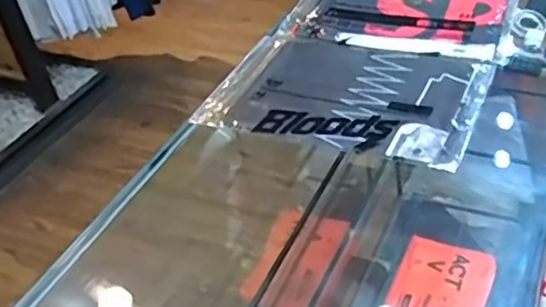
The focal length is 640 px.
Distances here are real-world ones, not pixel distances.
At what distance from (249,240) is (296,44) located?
146.8cm

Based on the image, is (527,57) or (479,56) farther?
(527,57)

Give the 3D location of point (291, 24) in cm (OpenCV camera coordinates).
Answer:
(2.7, -17.5, 86.7)

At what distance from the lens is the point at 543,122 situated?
1.42 m

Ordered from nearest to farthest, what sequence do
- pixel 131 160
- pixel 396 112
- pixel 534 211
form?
1. pixel 396 112
2. pixel 534 211
3. pixel 131 160

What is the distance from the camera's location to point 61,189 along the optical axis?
267.9 centimetres

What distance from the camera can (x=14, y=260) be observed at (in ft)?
8.00

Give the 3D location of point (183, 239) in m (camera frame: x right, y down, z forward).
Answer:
(-0.307, 0.301, 2.374)

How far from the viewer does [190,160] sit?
2.47 meters

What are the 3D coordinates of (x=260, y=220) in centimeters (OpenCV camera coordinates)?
(-3.7, 22.6, 222.6)

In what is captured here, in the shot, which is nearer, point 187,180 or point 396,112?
point 396,112

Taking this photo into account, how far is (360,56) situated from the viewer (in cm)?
78.9

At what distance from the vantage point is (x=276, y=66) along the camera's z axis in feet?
2.59

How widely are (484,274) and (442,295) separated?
0.12 m

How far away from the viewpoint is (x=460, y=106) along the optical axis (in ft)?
2.24

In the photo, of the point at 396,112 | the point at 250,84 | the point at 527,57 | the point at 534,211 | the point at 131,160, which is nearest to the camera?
the point at 396,112

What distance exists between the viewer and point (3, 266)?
2.43 meters

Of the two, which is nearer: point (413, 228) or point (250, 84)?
point (250, 84)

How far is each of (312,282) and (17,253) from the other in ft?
4.31

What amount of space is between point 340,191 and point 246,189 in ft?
2.29

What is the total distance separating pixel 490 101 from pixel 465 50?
0.75 meters

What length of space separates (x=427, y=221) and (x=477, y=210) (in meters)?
0.13

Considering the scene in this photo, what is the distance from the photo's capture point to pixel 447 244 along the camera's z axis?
159.0 centimetres
